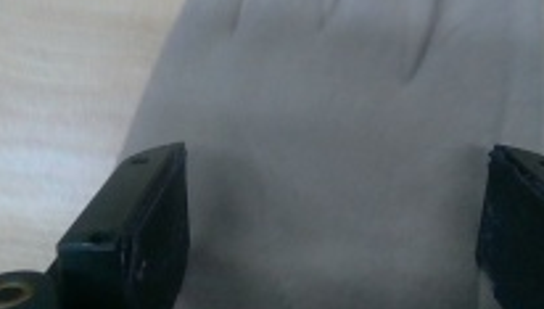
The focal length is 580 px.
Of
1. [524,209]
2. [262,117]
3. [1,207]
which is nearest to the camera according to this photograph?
[524,209]

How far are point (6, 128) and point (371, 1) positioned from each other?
3.48 inches

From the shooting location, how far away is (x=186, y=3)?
5.45 inches

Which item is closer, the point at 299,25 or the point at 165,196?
the point at 165,196

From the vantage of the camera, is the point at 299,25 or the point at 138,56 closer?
the point at 299,25

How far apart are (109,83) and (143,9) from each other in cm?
2.3

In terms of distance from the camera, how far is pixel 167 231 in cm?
8.6

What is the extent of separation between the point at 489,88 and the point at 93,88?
90mm

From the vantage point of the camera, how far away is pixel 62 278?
6.9 cm

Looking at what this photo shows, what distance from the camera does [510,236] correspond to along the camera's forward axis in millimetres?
86

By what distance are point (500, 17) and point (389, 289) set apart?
7.2 cm

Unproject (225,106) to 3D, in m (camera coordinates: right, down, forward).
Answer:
(-0.008, -0.009, 0.107)

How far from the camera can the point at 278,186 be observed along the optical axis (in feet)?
0.325

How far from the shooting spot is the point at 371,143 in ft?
0.327

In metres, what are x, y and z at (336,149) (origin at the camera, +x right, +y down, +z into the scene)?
(0.011, -0.001, 0.100)

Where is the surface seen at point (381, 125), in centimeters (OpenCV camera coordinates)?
(1.9, -0.5, 10.0)

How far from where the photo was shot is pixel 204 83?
111 millimetres

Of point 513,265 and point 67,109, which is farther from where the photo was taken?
point 67,109

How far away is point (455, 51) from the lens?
108 mm

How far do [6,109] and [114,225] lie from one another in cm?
8.2

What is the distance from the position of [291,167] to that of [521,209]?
3.7 cm

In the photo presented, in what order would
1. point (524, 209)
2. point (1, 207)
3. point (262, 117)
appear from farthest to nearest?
1. point (1, 207)
2. point (262, 117)
3. point (524, 209)

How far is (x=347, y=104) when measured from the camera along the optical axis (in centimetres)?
10.2
